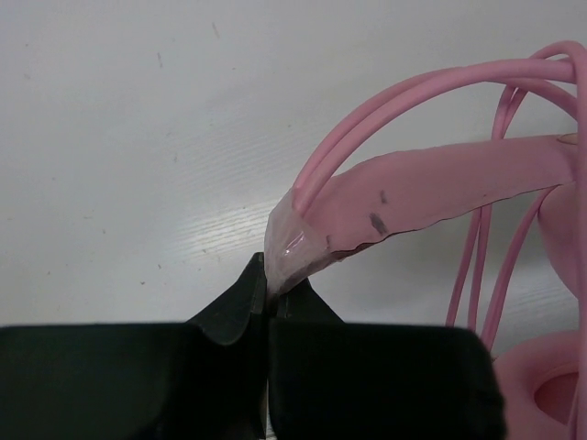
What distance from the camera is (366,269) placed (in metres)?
0.34

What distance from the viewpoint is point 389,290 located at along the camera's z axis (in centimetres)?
33.4

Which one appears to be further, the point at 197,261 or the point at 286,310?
the point at 197,261

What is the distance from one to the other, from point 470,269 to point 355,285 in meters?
0.10

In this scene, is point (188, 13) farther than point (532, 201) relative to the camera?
Yes

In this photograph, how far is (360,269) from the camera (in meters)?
0.34

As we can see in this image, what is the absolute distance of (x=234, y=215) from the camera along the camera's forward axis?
0.35 m

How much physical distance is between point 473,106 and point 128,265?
367 millimetres

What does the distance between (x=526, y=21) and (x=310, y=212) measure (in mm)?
335

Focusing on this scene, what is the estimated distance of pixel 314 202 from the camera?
0.355ft

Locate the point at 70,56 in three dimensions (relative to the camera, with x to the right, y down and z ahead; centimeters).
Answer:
(-23.6, -17.6, 37.6)

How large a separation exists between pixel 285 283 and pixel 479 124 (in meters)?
0.29

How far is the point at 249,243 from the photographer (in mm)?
353

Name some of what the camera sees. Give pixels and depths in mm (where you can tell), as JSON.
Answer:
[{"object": "pink ear cup", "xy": [550, 386]}, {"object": "pink headband strap", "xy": [431, 197], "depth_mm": 107}]

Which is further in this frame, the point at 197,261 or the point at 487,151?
the point at 197,261

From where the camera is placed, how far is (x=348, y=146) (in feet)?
0.36

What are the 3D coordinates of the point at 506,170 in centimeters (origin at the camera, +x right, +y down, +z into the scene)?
(6.7, -1.6, 11.2)

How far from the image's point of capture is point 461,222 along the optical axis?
32.4 centimetres
